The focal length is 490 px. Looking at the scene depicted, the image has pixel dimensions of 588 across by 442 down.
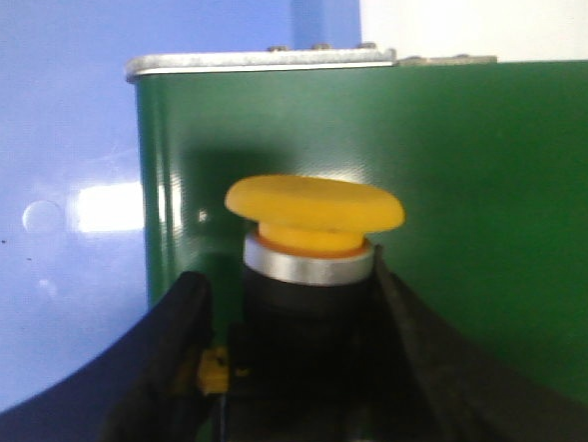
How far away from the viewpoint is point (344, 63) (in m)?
0.13

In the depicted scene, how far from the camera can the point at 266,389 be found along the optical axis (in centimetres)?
9.7

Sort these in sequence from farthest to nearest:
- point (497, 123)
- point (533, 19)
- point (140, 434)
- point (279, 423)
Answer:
1. point (533, 19)
2. point (497, 123)
3. point (279, 423)
4. point (140, 434)

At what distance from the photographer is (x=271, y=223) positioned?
0.10m

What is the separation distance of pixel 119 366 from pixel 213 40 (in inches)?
6.21

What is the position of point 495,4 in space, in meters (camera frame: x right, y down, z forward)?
(0.087, -0.093, 0.210)

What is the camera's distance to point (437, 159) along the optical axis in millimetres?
136

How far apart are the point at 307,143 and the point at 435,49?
112 mm

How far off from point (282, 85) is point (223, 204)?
0.04 meters

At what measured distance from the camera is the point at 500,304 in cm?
14.1

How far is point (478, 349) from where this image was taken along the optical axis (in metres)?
0.08

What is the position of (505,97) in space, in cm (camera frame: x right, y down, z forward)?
(5.9, -3.4, 13.8)

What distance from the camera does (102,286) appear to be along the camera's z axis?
19.7 cm

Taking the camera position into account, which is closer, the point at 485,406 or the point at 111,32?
the point at 485,406

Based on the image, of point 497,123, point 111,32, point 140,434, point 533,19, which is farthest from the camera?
point 533,19

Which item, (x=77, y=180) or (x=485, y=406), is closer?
(x=485, y=406)

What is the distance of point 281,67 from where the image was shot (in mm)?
131

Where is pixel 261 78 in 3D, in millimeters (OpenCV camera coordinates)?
(-9, -38, 130)

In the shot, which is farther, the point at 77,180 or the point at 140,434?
the point at 77,180

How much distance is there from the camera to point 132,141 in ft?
0.64

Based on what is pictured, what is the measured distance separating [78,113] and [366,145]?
0.399 feet

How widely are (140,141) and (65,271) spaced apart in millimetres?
87

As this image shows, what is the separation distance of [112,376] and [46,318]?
148 millimetres
